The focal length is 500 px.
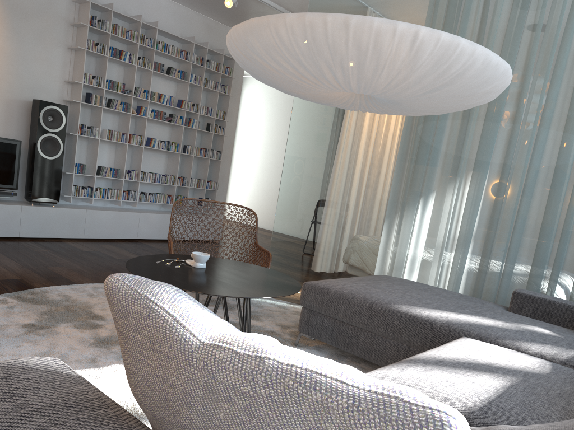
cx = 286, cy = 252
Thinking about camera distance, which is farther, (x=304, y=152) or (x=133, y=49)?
(x=133, y=49)

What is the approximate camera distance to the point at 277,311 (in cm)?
366

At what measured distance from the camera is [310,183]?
4.33m

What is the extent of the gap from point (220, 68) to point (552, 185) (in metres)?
4.45

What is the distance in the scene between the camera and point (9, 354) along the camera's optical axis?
222cm

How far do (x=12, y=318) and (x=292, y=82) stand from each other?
194 cm

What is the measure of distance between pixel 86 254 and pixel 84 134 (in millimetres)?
1387

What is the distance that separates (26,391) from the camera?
650 mm

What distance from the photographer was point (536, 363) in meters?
1.91

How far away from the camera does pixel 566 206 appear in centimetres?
305

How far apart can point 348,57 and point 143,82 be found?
4207 millimetres

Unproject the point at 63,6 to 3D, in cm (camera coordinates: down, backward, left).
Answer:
(-243, -490, 221)

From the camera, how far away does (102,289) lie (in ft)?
11.4

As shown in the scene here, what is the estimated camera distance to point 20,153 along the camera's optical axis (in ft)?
15.5

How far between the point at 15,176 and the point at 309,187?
9.25 feet

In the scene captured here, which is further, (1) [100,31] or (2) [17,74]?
(1) [100,31]

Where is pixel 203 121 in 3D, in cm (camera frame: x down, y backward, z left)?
(-171, -648, 110)

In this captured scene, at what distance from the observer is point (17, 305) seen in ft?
9.42

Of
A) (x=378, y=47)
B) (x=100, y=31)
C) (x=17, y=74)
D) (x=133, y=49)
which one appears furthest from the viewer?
(x=133, y=49)

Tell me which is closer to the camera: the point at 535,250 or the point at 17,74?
the point at 535,250

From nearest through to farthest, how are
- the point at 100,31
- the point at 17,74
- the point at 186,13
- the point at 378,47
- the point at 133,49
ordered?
the point at 378,47, the point at 17,74, the point at 100,31, the point at 133,49, the point at 186,13

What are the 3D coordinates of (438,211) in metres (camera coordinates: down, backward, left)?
(-0.30, -3.58, -1.10)

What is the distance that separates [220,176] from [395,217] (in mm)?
3653
